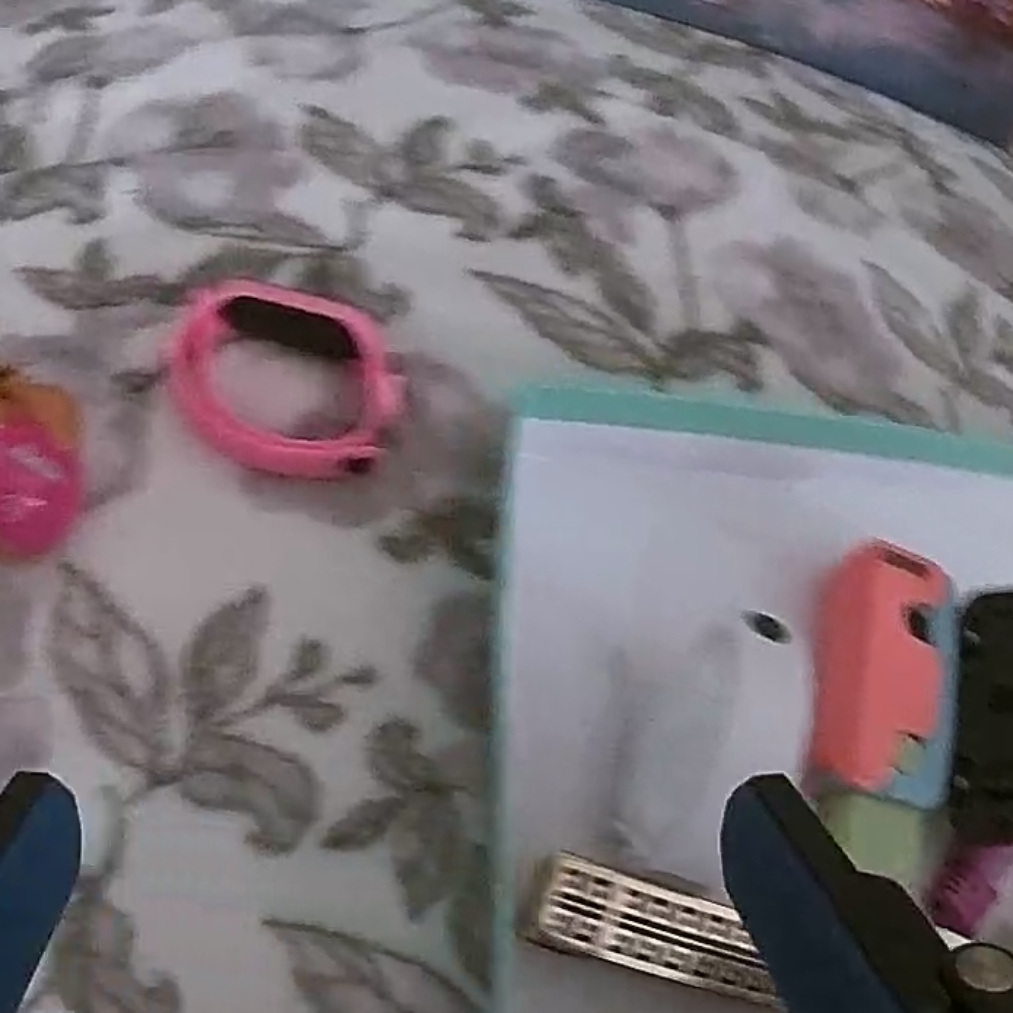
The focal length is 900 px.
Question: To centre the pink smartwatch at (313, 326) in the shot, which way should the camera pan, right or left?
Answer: Left.

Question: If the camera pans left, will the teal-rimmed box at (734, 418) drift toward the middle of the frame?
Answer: No.

